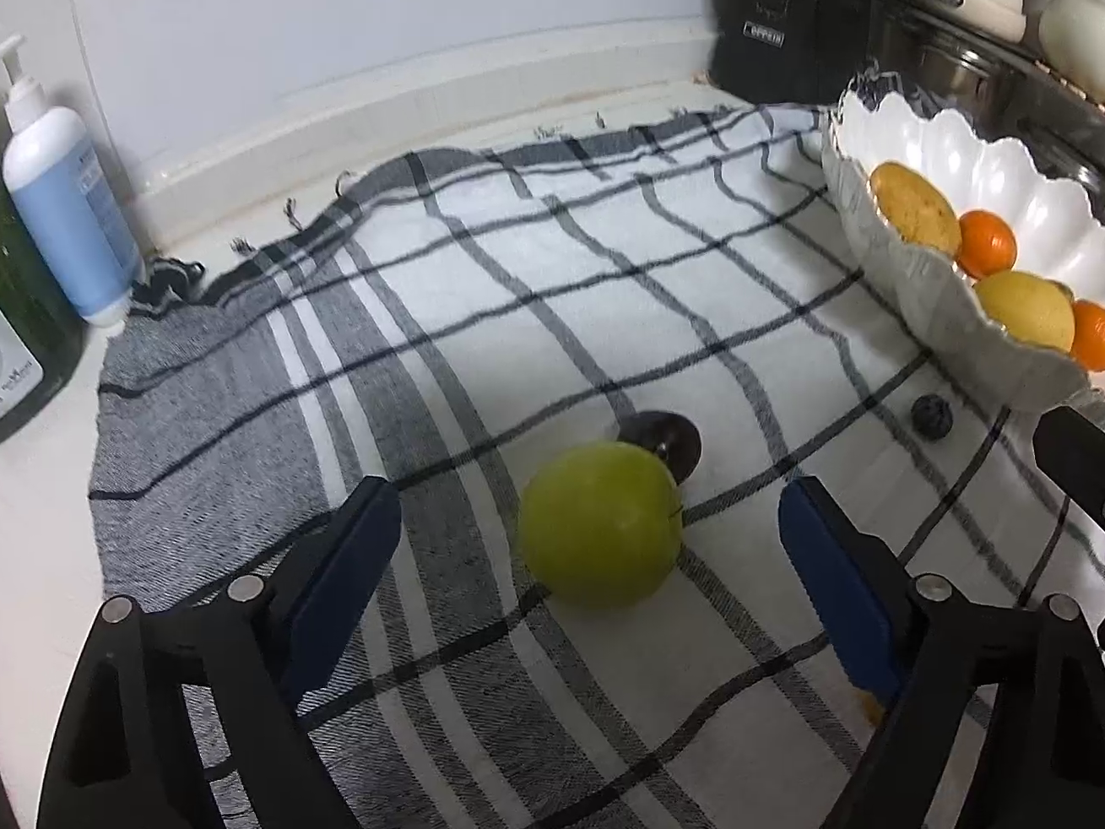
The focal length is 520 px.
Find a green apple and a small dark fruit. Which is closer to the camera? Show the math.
Green apple: at (603, 506), depth ≈ 12.6 cm
Small dark fruit: at (931, 415), depth ≈ 18.6 cm
Depths: 12.6 < 18.6
Closer: green apple
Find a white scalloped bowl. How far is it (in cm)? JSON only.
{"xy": [1020, 381], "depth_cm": 15.7}
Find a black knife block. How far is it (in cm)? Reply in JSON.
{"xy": [799, 46], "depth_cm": 36.5}
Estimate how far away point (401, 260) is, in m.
0.26
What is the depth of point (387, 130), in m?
0.33
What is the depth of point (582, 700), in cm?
12.6
